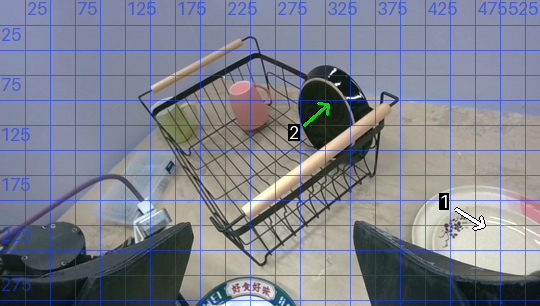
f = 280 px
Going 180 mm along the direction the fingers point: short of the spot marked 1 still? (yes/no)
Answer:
No
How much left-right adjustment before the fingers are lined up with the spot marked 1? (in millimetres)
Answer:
316 mm to the right
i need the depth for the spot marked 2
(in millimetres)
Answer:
509 mm
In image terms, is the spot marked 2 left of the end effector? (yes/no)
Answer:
No
